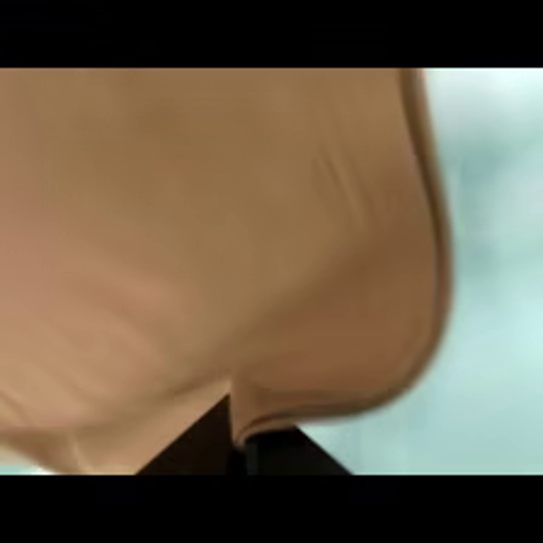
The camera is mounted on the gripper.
1. I'd like the distance from the camera to the spot at (318, 452). Tell me briefly.
Roughly 14.4 centimeters.
2. dist the spot at (473, 372) to the spot at (488, 362)? Tell me briefly.
Roughly 0.6 centimeters.
3. What's the range from the camera to the spot at (517, 260)? Answer in a sentence.
The depth is 15.3 centimeters.
4. Depth estimate for the spot at (529, 323), please. Tell me briefly.
Somewhere near 16.0 centimeters.
5. Given the spot at (527, 248) and the spot at (473, 372), return the one farther from the camera. Tell me briefly.
The spot at (473, 372).
